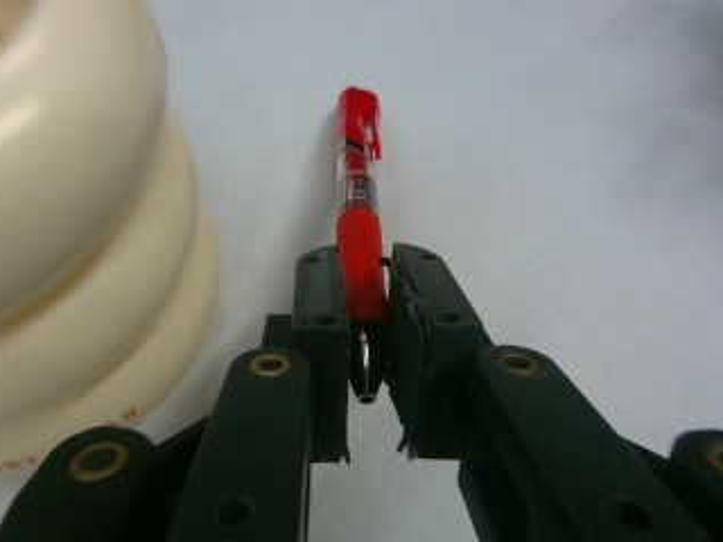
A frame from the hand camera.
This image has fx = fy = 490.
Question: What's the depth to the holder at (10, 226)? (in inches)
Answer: The distance between the lens and the holder at (10, 226) is 2.5 in.

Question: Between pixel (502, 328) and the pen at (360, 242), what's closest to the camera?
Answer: Depth-wise, of pixel (502, 328) and the pen at (360, 242), the nearer is the pen at (360, 242).

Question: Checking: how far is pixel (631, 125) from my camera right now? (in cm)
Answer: From the lens, pixel (631, 125) is about 21.9 cm away.

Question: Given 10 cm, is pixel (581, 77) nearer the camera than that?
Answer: no

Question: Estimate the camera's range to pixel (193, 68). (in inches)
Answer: In camera coordinates, pixel (193, 68) has a depth of 8.5 in.

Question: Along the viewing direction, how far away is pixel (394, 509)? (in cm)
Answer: Along the camera's viewing axis, pixel (394, 509) is 13.5 cm out.

